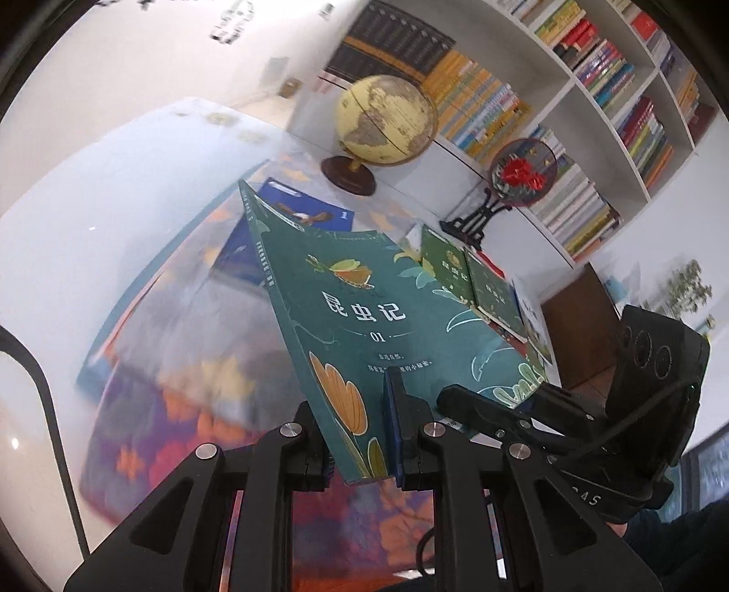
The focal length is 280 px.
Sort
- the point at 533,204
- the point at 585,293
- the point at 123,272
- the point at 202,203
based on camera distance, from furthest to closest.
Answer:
1. the point at 585,293
2. the point at 533,204
3. the point at 202,203
4. the point at 123,272

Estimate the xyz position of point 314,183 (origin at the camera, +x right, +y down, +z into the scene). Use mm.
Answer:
(-91, -232, 500)

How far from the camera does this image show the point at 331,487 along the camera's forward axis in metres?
0.23

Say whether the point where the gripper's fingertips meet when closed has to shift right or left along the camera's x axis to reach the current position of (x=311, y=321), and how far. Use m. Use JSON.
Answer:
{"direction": "left", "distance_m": 0.022}

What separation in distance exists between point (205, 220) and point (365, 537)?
426 millimetres

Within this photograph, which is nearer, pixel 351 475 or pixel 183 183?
pixel 351 475

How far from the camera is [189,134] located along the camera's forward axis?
417 millimetres

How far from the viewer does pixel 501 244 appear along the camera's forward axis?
2.493 ft

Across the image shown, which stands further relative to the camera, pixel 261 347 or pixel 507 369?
pixel 261 347

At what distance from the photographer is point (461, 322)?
7.58 inches

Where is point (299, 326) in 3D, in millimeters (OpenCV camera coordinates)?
(-26, 9, 117)

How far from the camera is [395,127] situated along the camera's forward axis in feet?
1.37

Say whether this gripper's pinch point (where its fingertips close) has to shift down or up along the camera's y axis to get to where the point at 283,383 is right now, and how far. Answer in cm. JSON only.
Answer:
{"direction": "down", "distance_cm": 4.5}

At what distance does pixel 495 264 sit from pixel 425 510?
703 mm

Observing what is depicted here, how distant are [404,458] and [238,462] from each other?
0.05 metres

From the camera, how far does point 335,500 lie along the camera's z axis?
22.6 centimetres

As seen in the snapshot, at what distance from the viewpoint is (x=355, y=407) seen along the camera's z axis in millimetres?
105

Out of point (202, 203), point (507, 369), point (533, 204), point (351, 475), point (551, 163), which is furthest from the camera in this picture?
point (533, 204)

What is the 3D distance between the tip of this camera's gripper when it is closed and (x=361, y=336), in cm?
2.7

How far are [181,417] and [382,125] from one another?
50.5 centimetres

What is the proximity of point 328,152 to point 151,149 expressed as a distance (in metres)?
0.43

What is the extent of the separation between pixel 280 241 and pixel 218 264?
0.600 feet

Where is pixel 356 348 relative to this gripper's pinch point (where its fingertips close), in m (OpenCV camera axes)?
(-0.002, -0.013, 0.007)

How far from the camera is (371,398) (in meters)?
0.12

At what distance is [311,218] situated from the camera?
0.42 m

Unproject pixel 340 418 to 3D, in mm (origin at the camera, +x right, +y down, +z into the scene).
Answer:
(-7, 40, 93)

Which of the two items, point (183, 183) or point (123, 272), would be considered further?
point (183, 183)
